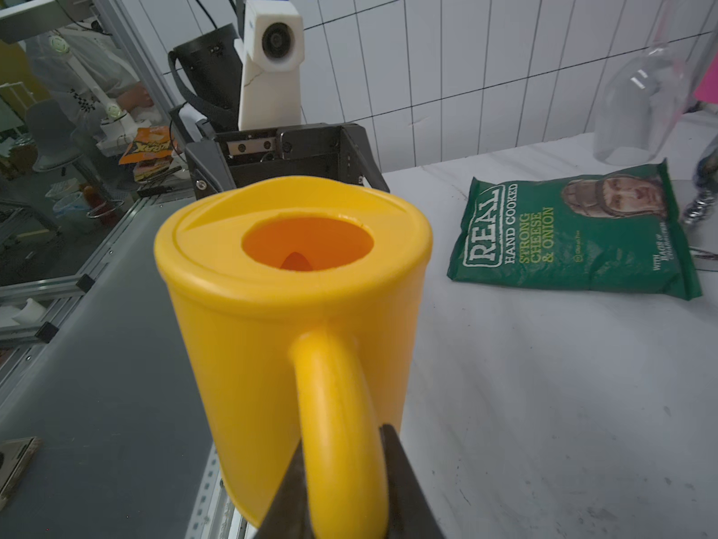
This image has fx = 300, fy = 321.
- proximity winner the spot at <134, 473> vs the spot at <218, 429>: the spot at <218, 429>
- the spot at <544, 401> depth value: 314 millimeters
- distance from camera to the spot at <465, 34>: 550 millimeters
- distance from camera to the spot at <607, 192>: 387 millimeters
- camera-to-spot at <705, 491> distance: 250 millimeters
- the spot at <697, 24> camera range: 549 millimeters
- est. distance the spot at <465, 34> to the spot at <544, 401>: 571 millimeters
